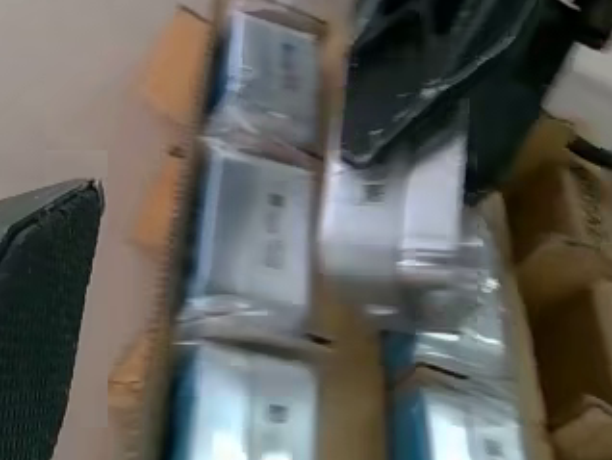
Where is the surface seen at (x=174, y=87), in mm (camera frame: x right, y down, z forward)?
(-36, -39, 206)

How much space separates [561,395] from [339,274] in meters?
0.097

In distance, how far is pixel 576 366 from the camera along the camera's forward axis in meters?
0.194

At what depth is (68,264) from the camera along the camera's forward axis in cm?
9.0

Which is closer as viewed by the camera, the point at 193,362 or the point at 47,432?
the point at 47,432

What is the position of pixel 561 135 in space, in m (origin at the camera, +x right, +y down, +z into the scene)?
(0.073, -0.027, 0.218)

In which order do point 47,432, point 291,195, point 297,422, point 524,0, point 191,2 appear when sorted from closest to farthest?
point 47,432 < point 524,0 < point 297,422 < point 291,195 < point 191,2

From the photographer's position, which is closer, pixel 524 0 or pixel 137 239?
pixel 524 0

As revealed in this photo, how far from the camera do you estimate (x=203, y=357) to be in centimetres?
13.3

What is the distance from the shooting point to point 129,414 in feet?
0.473

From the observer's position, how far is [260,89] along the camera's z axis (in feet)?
0.563

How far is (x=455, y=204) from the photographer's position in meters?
0.115

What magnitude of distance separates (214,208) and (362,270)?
0.042m

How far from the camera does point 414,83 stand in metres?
0.114

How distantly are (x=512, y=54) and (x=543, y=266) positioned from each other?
92 mm

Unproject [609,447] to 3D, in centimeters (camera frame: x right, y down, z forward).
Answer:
(6.5, 4.7, 16.9)

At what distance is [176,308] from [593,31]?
0.103 meters

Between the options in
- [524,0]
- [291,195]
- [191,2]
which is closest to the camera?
[524,0]

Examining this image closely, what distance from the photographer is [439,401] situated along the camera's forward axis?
14.8 cm

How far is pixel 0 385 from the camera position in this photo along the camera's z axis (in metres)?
0.070

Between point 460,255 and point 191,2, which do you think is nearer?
point 460,255

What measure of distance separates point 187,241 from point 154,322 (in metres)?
0.018
